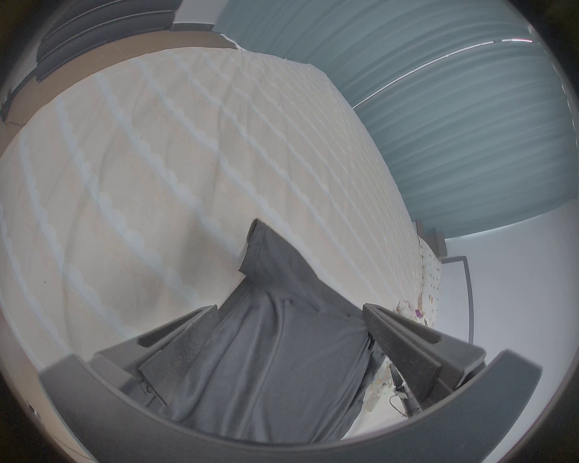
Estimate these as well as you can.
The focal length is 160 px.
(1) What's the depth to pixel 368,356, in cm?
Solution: 32.4 centimeters.
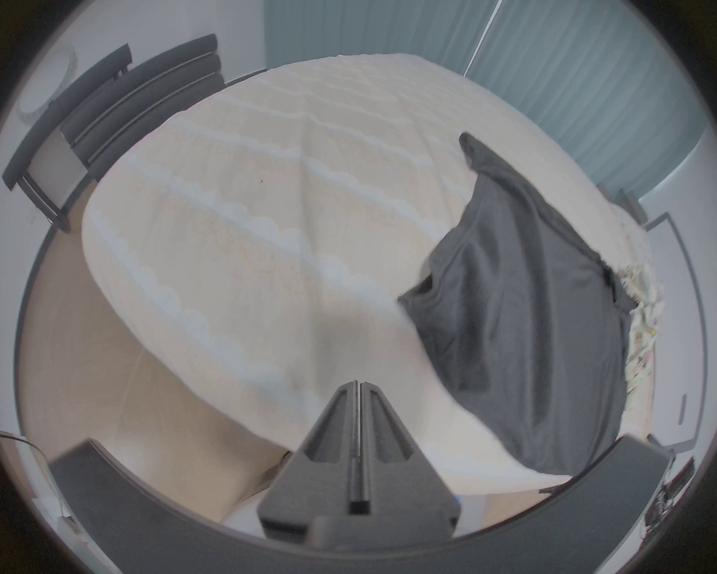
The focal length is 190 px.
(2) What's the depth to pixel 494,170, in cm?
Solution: 18.5 centimeters.
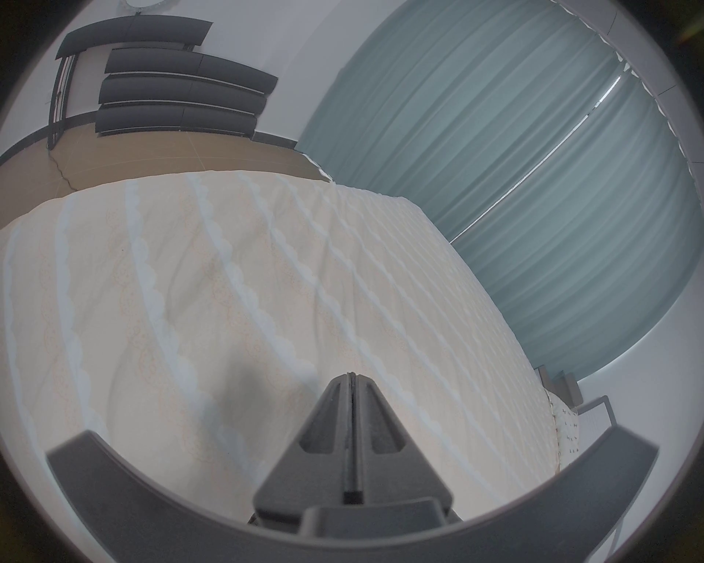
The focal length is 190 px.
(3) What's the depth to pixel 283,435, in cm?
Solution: 10.7 centimeters.
